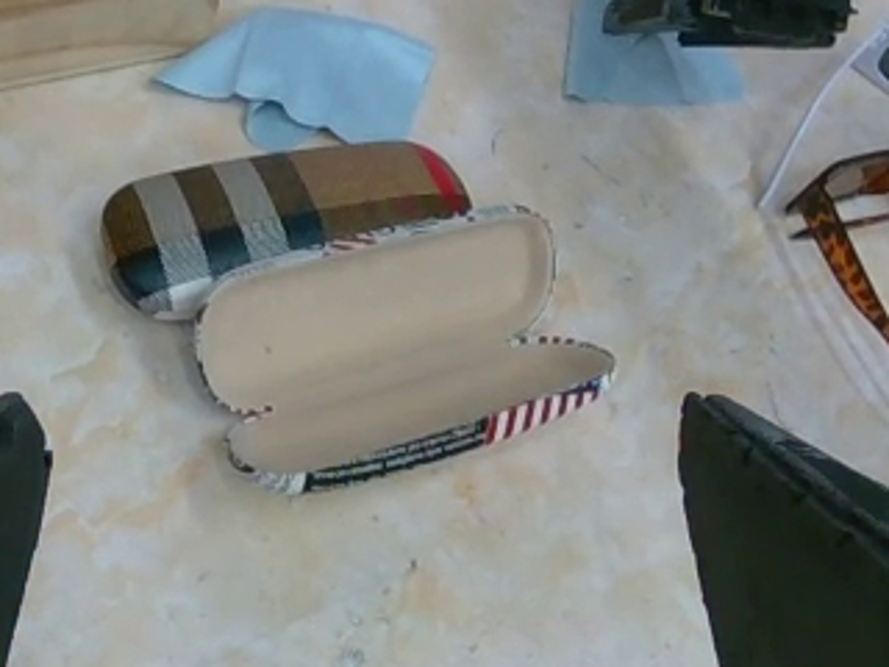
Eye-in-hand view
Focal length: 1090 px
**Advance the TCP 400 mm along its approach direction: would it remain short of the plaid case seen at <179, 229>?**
no

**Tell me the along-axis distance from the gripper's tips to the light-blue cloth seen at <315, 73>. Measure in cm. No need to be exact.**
32 cm

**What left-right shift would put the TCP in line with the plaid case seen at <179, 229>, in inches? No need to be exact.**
3 in left

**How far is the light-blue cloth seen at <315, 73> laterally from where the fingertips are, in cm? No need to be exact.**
2 cm left

